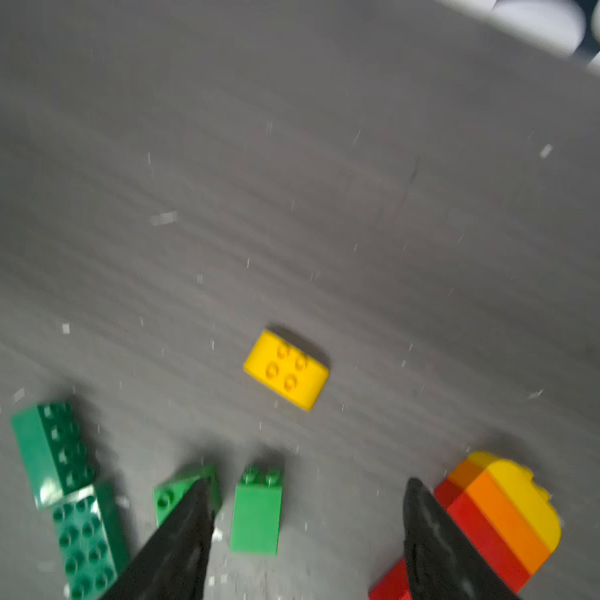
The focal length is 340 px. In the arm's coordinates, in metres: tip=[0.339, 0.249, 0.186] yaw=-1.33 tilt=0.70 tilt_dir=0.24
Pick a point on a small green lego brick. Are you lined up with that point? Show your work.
Small green lego brick: at (255, 534)
Spot straight below the gripper: (316, 427)
Offset right in the image ≈ -0.039 m
Offset up in the image ≈ -0.058 m
Image right, in the arm's axes = (cos(yaw), sin(yaw)) = (cos(-1.33), sin(-1.33)) = (0.238, -0.971)
Image up, in the arm's axes = (-sin(yaw), cos(yaw)) = (0.971, 0.238)
Move = offset right × image right + offset up × image up = -0.039 × (0.238, -0.971) + (-0.058) × (0.971, 0.238) = (-0.066, 0.024) m
Goal = tip + move = (0.339, 0.249) + (-0.066, 0.024) = (0.273, 0.273) m
Length of the move = √((-0.066)² + 0.024²) = 0.070 m
Lined up (within 0.02 m)? 0.070 ≥ 0.02, so no
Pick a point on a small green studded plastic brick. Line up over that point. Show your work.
Small green studded plastic brick: at (94, 553)
Spot straight below the gripper: (316, 427)
Offset right in the image ≈ -0.149 m
Offset up in the image ≈ -0.075 m
Image right, in the arm's axes = (cos(yaw), sin(yaw)) = (cos(-1.33), sin(-1.33)) = (0.238, -0.971)
Image up, in the arm's axes = (-sin(yaw), cos(yaw)) = (0.971, 0.238)
Move = offset right × image right + offset up × image up = -0.149 × (0.238, -0.971) + (-0.075) × (0.971, 0.238) = (-0.108, 0.127) m
Goal = tip + move = (0.339, 0.249) + (-0.108, 0.127) = (0.231, 0.376) m
Length of the move = √((-0.108)² + 0.127²) = 0.167 m
Lined up already (within 0.02 m)? 0.167 ≥ 0.02, so no
